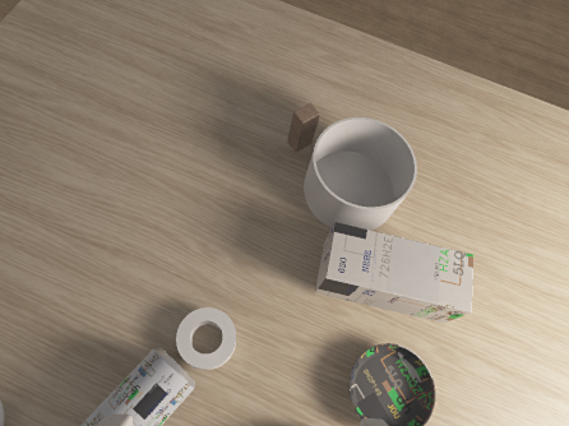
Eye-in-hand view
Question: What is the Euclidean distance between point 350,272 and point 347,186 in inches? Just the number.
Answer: 5.5

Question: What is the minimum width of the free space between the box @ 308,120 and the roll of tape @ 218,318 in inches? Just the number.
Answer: 8.5

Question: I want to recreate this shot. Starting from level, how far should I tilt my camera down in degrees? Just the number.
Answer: 66

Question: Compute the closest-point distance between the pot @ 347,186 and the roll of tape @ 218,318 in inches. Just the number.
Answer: 6.0

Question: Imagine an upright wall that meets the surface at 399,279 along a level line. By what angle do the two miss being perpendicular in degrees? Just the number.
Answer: 0

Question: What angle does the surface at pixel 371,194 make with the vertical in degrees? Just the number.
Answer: 90

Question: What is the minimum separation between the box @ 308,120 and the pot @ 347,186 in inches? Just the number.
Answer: 0.8

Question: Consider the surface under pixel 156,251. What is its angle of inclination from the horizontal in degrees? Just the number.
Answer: 0

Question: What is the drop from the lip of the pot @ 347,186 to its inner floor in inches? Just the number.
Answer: 2.7

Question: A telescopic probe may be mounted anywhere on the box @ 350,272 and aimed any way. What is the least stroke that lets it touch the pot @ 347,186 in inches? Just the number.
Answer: 0.7

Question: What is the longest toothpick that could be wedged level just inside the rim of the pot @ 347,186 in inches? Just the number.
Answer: 4.2

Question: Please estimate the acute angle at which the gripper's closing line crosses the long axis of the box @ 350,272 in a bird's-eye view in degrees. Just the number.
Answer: 11

